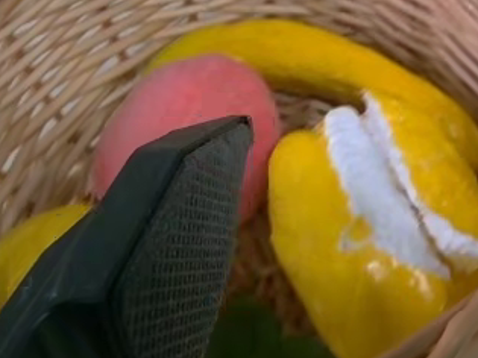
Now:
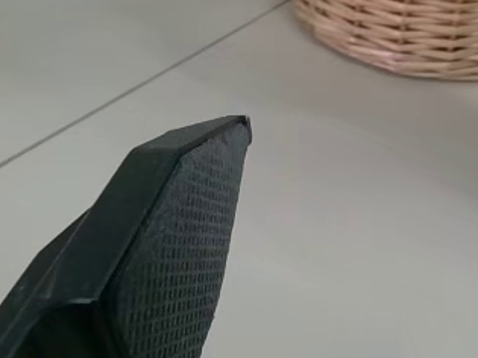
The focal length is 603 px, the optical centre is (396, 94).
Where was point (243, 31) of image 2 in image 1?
out of view
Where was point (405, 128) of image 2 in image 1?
out of view
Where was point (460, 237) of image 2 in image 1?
out of view
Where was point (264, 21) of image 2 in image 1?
out of view
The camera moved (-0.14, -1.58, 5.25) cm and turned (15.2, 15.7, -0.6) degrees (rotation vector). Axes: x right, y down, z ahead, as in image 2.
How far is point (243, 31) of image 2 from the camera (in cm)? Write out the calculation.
Same point in image 1: out of view, so can't triangulate
Estimated depth ≈ 41.1 cm
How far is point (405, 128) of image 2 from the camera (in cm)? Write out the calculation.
Same point in image 1: out of view, so can't triangulate
Estimated depth ≈ 34.6 cm
